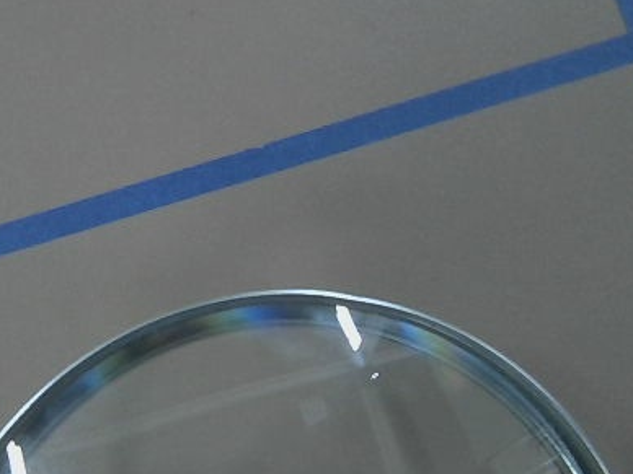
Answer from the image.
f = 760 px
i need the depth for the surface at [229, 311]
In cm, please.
Approximately 21 centimeters.
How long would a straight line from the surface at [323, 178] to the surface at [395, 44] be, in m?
Around 0.05 meters, point to point.
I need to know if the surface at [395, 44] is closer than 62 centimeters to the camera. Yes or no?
yes
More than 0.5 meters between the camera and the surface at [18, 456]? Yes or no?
no
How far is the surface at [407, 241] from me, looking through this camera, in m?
Depth: 0.25 meters.
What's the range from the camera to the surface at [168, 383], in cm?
Roughly 23 centimeters from the viewpoint.
